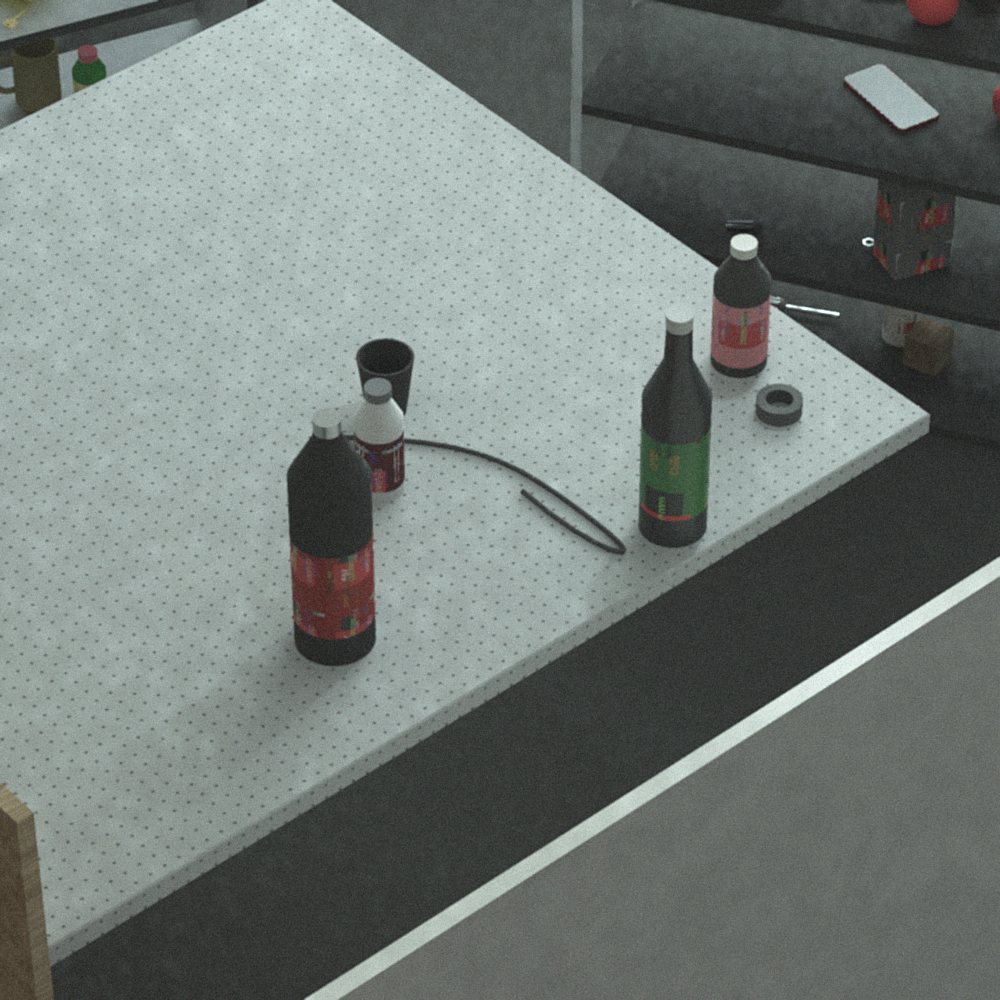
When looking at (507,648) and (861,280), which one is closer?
(507,648)

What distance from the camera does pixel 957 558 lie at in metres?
5.73

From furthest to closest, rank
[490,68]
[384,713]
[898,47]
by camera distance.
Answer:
[490,68], [898,47], [384,713]

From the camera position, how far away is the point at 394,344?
15.678 feet

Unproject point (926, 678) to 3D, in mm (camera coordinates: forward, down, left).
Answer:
(4320, 182, -436)

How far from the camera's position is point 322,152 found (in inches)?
203.40

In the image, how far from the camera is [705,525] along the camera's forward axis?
15.237 ft

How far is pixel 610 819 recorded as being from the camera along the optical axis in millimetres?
4058

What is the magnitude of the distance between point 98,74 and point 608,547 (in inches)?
79.85

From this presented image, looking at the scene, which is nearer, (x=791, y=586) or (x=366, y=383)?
(x=366, y=383)

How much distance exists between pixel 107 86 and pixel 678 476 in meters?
1.10

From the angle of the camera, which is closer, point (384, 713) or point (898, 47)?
point (384, 713)

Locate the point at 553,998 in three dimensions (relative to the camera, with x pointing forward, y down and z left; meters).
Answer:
(4.149, 0.489, -0.052)

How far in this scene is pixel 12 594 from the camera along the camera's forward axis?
4.58 meters

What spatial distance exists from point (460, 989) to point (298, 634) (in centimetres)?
59.7

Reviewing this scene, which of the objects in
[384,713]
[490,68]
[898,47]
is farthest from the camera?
[490,68]

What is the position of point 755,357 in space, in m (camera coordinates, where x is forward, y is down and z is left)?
(4.832, -0.163, -0.292)

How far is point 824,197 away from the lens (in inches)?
234.26

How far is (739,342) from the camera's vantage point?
481.2 centimetres

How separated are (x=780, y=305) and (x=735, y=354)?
126.4 cm

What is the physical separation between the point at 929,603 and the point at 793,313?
1.85 m

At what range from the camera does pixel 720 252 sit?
5.86m

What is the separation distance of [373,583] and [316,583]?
0.07m
